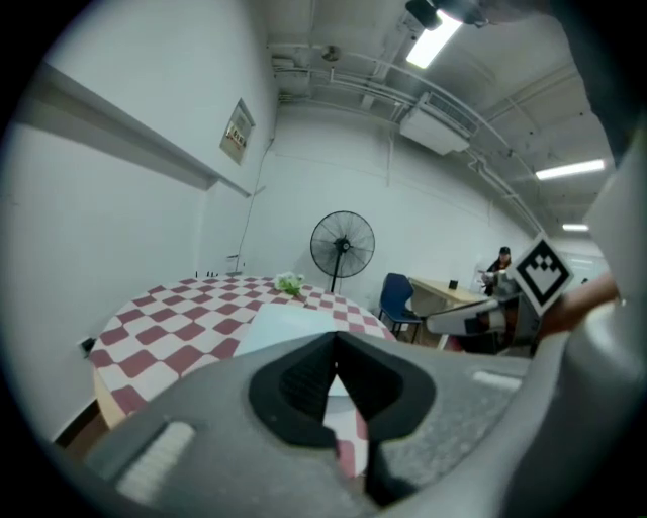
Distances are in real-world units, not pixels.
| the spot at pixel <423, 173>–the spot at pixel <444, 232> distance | 100 cm |
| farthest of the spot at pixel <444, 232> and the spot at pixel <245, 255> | The spot at pixel <444, 232> |
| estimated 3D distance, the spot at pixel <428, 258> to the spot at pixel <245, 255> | 265 cm |
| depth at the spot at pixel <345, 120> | 175 cm |
